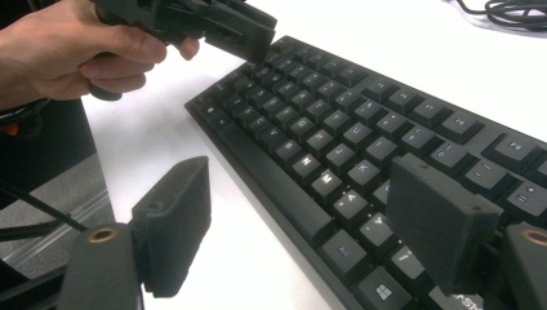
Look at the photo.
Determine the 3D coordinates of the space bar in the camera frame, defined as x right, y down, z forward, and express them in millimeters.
(20, 33, 152)

